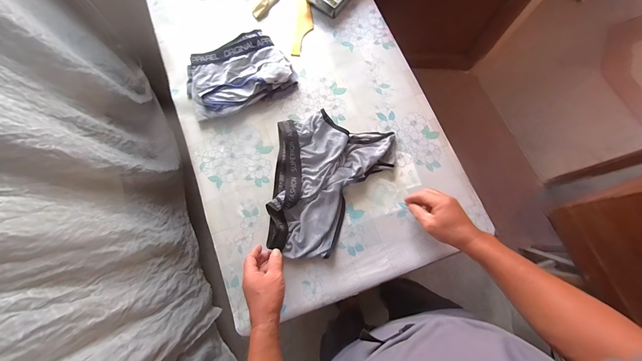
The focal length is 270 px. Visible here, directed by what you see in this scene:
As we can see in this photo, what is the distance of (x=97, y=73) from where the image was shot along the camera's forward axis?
2.890ft

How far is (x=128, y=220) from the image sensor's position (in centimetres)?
83.0

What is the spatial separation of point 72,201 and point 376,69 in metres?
0.836

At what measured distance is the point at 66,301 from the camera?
1.878 feet

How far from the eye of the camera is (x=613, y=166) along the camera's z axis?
1.206 meters

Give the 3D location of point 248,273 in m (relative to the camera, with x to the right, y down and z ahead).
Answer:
(-0.131, 0.167, 0.489)

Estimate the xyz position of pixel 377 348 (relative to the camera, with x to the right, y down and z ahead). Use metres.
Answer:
(0.082, 0.244, 0.396)

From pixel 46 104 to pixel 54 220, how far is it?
342 millimetres

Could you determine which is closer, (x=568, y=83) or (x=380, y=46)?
(x=380, y=46)

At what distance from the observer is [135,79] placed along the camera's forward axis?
1.074 metres

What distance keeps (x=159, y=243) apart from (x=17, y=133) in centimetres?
47.5

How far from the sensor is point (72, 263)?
620mm

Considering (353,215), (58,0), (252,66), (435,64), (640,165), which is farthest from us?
(435,64)

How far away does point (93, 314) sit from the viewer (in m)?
0.598

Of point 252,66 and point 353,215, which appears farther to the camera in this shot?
point 252,66

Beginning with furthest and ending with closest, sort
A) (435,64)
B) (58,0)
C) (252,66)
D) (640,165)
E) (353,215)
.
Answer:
(435,64) > (640,165) > (58,0) > (252,66) > (353,215)

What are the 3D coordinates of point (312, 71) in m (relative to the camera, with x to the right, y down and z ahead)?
(-0.021, -0.284, 0.711)

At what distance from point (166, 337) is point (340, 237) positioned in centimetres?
62.2

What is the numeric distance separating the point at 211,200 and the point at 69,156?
0.380m

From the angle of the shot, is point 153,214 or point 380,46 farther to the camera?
point 153,214

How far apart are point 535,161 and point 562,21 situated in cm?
96.3

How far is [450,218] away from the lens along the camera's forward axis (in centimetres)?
48.1

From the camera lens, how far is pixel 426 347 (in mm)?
344
